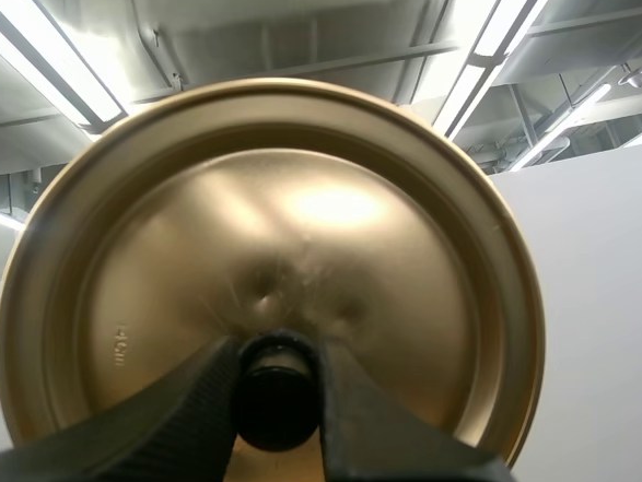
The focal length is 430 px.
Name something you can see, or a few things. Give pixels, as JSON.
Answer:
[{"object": "golden lid", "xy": [269, 238]}]

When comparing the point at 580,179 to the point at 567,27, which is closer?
the point at 580,179

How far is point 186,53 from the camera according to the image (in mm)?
2011

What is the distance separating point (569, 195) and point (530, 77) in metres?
2.833

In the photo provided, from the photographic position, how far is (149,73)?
208.4 centimetres

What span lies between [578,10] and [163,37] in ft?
7.199

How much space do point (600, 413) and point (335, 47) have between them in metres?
2.122

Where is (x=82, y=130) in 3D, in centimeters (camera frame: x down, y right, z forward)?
(-54.7, -118.1, 211.0)

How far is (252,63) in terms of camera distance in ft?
7.100

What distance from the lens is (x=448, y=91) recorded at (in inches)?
107.00

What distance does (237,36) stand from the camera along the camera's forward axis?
6.496 ft

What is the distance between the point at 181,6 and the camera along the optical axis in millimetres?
1771

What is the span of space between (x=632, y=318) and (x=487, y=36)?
210.9 centimetres

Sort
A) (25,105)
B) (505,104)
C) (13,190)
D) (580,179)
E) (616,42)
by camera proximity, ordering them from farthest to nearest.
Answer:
(505,104) > (13,190) > (616,42) > (25,105) > (580,179)

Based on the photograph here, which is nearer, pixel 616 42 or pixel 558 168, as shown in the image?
pixel 558 168

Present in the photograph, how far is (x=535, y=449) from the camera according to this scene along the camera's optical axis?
380 millimetres

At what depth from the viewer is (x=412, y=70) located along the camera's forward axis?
8.071 ft

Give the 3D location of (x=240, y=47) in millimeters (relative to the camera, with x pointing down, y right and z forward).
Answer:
(-928, -387, 2046)
